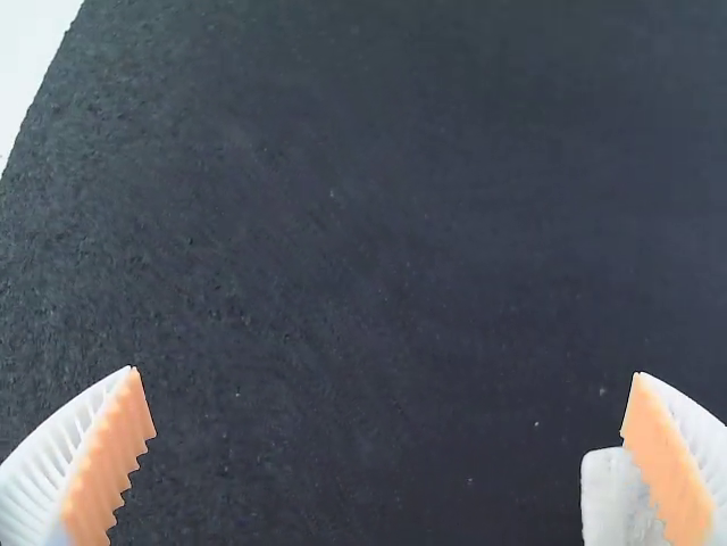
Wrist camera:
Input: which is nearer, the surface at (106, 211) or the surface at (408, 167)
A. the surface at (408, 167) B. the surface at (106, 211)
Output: B. the surface at (106, 211)
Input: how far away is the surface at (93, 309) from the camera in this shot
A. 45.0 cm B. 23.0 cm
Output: B. 23.0 cm
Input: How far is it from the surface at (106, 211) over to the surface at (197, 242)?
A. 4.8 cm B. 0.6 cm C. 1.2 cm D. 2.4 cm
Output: A. 4.8 cm
